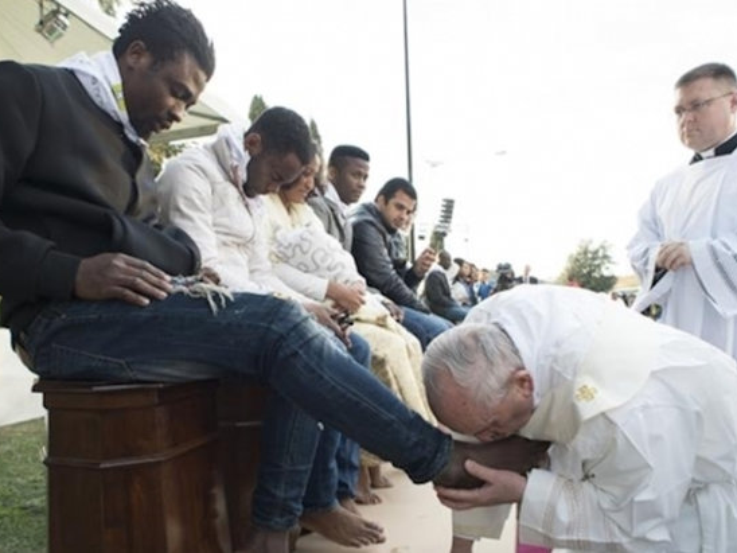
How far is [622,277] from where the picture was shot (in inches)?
2442

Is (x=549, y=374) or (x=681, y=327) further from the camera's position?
(x=681, y=327)

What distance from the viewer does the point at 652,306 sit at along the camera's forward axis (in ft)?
8.77

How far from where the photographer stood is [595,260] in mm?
64110

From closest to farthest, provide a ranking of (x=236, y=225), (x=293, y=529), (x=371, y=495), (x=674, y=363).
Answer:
(x=674, y=363) → (x=293, y=529) → (x=236, y=225) → (x=371, y=495)

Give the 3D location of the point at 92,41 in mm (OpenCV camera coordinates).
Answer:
(-2715, -2310, 6043)

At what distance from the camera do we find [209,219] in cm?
211

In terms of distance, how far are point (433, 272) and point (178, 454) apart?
14.3ft

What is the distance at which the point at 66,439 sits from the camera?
139 cm

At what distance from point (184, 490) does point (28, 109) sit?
98cm

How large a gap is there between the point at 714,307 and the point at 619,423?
4.89 ft

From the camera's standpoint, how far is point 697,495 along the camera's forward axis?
4.38ft

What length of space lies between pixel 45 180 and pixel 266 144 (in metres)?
0.94

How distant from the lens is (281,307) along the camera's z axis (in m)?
1.46

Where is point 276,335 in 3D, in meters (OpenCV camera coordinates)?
(-0.21, 0.14, 1.42)

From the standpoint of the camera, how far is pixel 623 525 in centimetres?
123

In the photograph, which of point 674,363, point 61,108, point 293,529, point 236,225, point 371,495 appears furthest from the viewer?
point 371,495

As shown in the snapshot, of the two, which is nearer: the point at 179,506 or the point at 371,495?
the point at 179,506

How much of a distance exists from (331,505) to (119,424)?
31.9 inches

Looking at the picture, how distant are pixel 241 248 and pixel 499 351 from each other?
4.35 feet

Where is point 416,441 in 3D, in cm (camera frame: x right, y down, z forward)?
(10, 37, 137)

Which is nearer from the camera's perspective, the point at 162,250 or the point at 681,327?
the point at 162,250

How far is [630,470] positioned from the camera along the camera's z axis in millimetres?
1191
